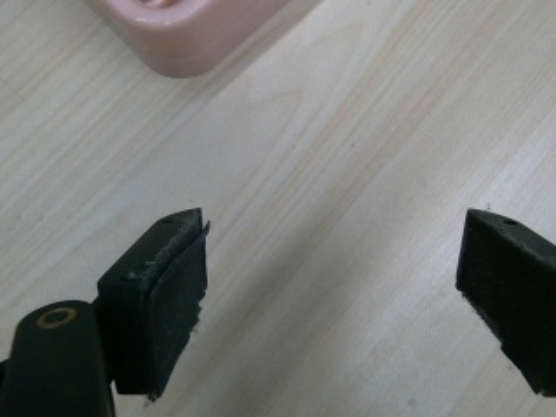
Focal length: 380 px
Camera-to-spot at pixel (x=239, y=205) range? -> 0.156 m
depth from camera for the spot at pixel (x=265, y=93) -> 0.162 m
ok so the spot at pixel (x=122, y=290) and the spot at pixel (x=380, y=32), which one is further away from the camera in this shot -> The spot at pixel (x=380, y=32)
Not the pixel distance, the real one: how far is the spot at pixel (x=265, y=93) from the spot at pixel (x=93, y=252)? -> 0.095 m
Estimate the distance from the camera to the spot at pixel (x=23, y=54). -> 0.164 m
